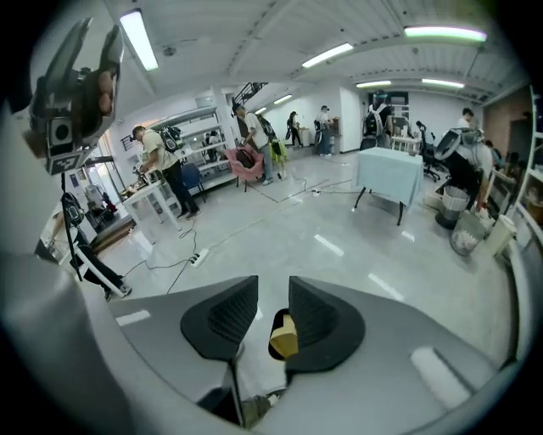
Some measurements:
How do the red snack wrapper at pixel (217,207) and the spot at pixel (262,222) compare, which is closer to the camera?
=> This photo doesn't show any red snack wrapper.
Depth estimate for the trash bin at pixel (276,319), please.
=> 1.6 feet
